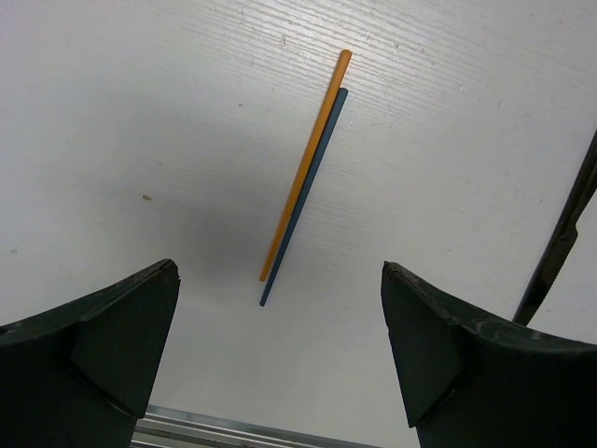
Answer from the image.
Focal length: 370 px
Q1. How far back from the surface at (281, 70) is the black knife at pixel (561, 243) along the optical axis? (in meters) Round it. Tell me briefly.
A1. About 0.05 metres.

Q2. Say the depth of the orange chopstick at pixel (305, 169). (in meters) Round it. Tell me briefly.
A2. Approximately 0.28 metres.

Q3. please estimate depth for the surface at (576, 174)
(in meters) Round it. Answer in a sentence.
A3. It's roughly 0.29 metres from the lens.

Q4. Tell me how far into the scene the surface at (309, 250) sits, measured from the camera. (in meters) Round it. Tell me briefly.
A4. Estimated at 0.30 metres.

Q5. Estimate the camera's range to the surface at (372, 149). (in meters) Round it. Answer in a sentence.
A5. That's 0.28 metres.

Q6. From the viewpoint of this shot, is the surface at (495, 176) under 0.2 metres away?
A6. No

